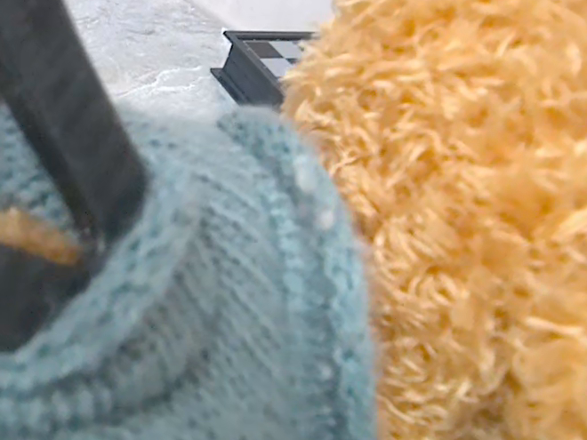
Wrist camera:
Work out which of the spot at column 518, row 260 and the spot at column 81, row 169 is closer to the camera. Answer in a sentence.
Of the spot at column 518, row 260 and the spot at column 81, row 169, the camera is closer to the spot at column 81, row 169.
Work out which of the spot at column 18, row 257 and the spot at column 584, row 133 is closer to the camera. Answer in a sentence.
Of the spot at column 18, row 257 and the spot at column 584, row 133, the camera is closer to the spot at column 18, row 257.
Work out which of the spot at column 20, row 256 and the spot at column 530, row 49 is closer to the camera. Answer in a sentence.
Of the spot at column 20, row 256 and the spot at column 530, row 49, the camera is closer to the spot at column 20, row 256.
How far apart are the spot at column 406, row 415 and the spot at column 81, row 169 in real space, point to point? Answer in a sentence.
Between the spot at column 406, row 415 and the spot at column 81, row 169, the distance is 6.1 centimetres.
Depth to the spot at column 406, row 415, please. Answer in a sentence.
Seen from the camera, the spot at column 406, row 415 lies at a depth of 9.9 centimetres.
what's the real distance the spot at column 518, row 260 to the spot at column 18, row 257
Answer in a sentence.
distance from the spot at column 518, row 260 to the spot at column 18, row 257 is roughly 7.0 centimetres
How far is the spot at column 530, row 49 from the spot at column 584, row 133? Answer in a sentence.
The straight-line distance between the spot at column 530, row 49 and the spot at column 584, row 133 is 1.3 centimetres.
